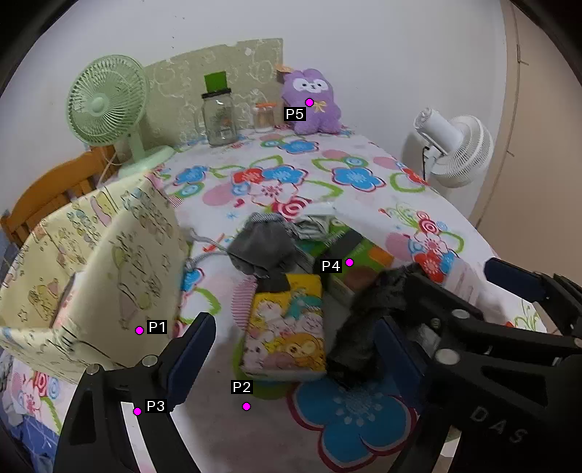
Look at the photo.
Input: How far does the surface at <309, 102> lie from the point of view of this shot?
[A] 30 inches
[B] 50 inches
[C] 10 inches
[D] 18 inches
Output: [D] 18 inches
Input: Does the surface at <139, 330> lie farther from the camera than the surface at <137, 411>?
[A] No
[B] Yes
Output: [B] Yes
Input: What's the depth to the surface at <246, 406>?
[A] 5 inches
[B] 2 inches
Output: [A] 5 inches
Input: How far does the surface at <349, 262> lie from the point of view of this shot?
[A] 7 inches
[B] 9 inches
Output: [A] 7 inches
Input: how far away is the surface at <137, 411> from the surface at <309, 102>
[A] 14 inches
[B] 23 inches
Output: [B] 23 inches
